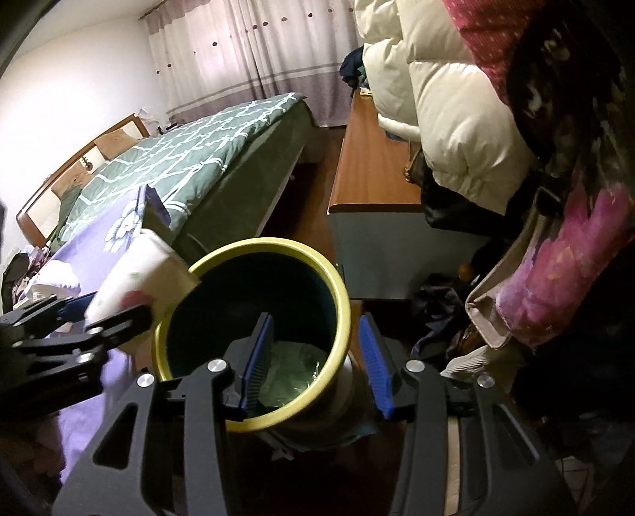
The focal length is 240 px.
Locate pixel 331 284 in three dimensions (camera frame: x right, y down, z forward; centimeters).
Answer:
(1.7, 2.5, 24.5)

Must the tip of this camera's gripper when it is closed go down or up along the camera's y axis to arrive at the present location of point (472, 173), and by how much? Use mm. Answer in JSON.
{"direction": "up", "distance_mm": 108}

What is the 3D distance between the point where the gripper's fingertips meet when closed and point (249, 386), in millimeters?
62

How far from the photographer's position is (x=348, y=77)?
5.317 feet

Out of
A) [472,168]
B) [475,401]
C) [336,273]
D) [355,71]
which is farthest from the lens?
[355,71]

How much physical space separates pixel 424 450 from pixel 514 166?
0.643ft

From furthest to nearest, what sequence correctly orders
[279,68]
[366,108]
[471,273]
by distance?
[279,68], [366,108], [471,273]

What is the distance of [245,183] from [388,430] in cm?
109.8

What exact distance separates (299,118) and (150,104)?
235.1cm

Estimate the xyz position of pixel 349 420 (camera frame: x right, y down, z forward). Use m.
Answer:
(0.074, 0.342, 0.432)

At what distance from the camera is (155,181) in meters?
0.96

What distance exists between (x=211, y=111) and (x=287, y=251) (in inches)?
125.72

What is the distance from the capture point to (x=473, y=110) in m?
0.13

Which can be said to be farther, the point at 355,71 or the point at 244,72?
the point at 244,72

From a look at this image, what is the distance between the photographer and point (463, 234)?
0.51 m

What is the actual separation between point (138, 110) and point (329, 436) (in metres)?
3.57

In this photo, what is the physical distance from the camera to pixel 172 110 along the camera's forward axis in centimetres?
248.2

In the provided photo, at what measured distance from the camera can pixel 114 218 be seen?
0.37m

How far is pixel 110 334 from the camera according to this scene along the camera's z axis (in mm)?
98

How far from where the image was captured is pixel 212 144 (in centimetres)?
105.8

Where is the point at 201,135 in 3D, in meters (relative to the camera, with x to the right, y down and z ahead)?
(-0.774, -0.852, 1.382)

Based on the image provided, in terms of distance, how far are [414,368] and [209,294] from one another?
300mm

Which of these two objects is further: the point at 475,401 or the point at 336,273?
the point at 336,273

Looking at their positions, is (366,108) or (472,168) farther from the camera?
(366,108)

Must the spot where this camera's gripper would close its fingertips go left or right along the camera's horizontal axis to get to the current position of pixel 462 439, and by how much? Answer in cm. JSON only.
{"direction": "right", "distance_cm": 4.3}

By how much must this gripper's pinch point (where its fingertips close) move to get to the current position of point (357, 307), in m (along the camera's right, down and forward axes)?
(0.168, 0.150, 0.802)

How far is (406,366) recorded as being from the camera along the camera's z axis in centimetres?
7.4
